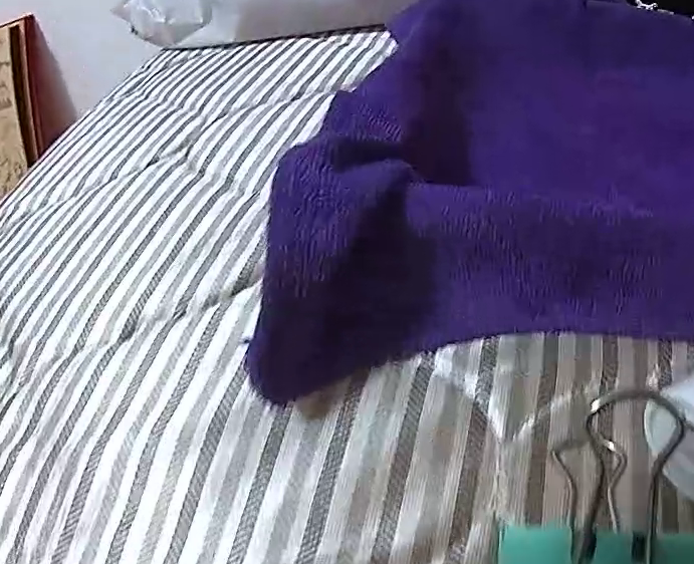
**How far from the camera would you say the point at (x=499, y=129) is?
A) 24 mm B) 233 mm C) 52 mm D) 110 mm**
B

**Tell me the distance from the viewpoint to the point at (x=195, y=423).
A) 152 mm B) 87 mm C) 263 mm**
A

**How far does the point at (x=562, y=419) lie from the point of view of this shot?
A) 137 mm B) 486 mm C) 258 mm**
A

